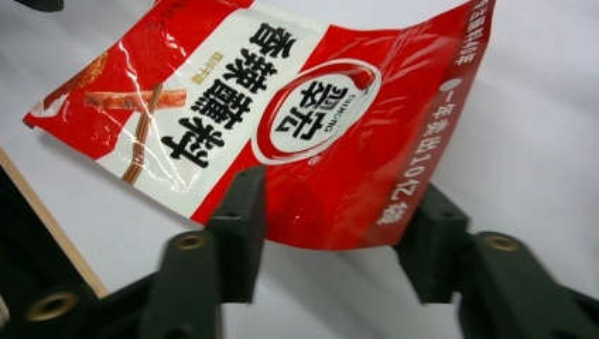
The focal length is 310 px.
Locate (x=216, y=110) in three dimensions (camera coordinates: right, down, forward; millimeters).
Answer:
(-45, -32, 169)

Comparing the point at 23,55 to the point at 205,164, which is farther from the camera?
the point at 23,55

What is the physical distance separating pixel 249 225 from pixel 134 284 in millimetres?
27

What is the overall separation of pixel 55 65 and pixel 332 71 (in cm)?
18.3

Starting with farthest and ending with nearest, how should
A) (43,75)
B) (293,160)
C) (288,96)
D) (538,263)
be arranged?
(43,75) → (288,96) → (293,160) → (538,263)

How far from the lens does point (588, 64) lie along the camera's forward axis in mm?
183

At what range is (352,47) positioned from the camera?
193mm

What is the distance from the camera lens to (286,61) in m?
0.189

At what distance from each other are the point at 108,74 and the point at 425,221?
0.172 meters

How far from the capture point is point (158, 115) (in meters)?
0.159

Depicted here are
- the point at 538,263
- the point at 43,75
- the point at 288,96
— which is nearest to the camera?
the point at 538,263

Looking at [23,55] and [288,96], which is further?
[23,55]

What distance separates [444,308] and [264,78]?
0.488 ft

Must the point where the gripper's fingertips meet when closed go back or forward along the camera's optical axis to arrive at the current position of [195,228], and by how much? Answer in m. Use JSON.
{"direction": "forward", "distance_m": 0.032}

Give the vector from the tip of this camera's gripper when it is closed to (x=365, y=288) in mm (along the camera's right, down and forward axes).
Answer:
(19, 44, 16)

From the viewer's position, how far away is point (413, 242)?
0.265 feet

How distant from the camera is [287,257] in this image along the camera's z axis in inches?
5.35

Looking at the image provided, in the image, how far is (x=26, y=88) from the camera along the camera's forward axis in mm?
193

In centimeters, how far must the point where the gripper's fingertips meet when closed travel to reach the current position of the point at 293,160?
3.4

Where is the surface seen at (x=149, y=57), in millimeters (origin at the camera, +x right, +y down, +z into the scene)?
(-84, -63, 171)

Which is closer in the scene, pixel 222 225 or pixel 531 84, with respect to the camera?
pixel 222 225

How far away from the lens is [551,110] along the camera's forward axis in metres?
0.168

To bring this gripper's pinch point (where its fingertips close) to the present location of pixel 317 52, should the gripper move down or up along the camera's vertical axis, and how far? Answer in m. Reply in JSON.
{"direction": "up", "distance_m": 0.080}

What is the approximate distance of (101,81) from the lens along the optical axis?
0.162 meters

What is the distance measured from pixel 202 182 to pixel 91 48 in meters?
0.144

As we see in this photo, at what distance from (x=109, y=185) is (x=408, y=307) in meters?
0.154

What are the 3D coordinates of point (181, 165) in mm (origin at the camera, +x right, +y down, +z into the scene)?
(-58, -2, 152)
